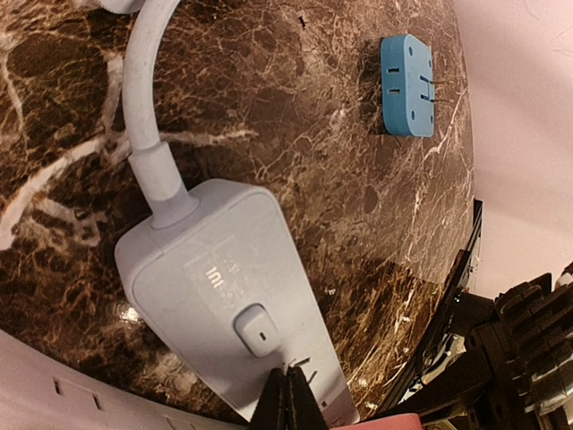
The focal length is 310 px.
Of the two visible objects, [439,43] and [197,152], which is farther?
[439,43]

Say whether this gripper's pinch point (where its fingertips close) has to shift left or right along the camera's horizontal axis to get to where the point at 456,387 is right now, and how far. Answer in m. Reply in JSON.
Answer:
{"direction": "right", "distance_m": 0.079}

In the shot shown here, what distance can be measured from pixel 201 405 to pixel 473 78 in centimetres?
49.1

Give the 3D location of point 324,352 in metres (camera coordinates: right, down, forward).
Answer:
(0.017, 0.052, 0.109)

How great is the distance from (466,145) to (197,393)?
0.385 m

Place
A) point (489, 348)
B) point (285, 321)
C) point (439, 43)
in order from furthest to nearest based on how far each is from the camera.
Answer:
point (439, 43)
point (489, 348)
point (285, 321)

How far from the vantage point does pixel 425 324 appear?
1.069ft

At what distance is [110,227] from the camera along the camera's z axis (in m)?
0.078

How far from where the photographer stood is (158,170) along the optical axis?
0.223ft

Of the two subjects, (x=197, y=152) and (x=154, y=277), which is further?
(x=197, y=152)

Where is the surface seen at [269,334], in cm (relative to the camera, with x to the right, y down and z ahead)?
(-0.3, 3.5, 8.5)

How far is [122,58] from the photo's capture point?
7.0 centimetres

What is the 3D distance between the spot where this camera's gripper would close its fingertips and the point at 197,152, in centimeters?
7.9

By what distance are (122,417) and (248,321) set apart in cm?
4.7

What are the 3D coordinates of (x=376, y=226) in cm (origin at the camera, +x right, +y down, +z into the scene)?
(6.0, 0.6, 18.4)

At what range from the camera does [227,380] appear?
0.080 metres

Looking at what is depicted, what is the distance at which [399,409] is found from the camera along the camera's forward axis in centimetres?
11.6

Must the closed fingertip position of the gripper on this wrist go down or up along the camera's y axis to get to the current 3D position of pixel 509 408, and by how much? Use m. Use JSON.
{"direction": "down", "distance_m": 0.028}

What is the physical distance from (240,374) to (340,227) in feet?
0.308

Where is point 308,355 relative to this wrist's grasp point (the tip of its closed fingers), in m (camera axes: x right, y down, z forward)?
(0.008, -0.004, 0.010)

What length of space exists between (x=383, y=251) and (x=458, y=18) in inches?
14.31

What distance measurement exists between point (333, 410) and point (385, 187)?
132 millimetres

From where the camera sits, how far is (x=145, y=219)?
0.085 metres

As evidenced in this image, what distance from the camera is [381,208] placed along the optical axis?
0.604 feet

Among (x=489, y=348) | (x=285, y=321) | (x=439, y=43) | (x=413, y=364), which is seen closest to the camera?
(x=285, y=321)

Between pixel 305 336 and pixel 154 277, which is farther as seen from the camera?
pixel 305 336

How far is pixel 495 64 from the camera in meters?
0.324
